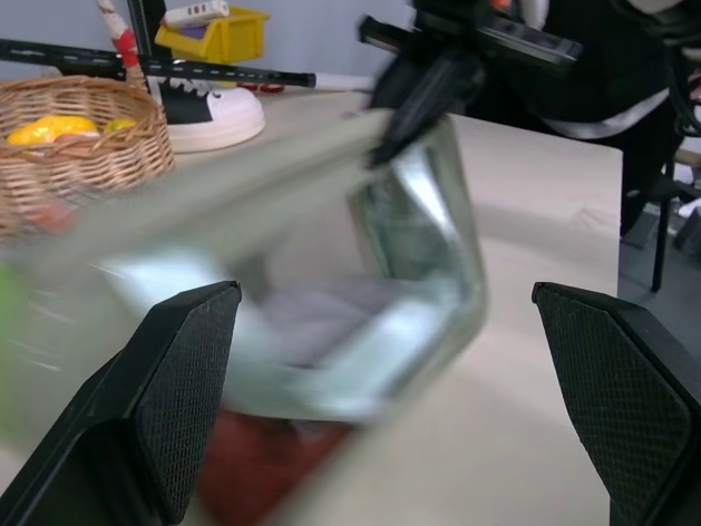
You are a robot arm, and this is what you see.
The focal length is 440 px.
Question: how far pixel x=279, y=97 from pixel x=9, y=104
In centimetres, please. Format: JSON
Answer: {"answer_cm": 43.6}

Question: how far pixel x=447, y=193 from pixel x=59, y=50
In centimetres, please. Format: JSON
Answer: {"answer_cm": 45.6}

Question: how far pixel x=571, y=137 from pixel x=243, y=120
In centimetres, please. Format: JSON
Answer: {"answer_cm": 62.8}

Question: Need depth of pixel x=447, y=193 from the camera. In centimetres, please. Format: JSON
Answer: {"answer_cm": 23.1}

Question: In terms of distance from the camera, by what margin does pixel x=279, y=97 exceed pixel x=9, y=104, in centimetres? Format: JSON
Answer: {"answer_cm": 34.8}

